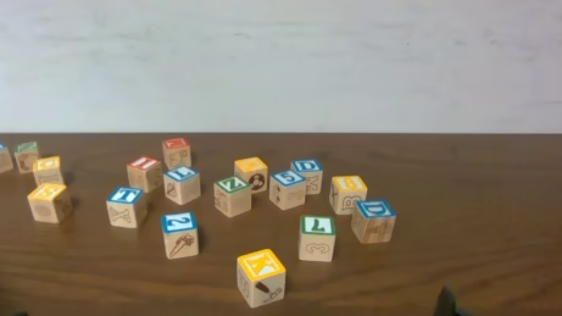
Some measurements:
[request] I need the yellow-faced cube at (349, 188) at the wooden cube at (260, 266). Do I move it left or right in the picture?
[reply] left
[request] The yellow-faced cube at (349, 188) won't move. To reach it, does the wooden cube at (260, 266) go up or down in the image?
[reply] up
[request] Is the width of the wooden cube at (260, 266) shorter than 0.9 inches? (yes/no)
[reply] No
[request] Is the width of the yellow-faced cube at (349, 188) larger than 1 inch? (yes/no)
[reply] Yes
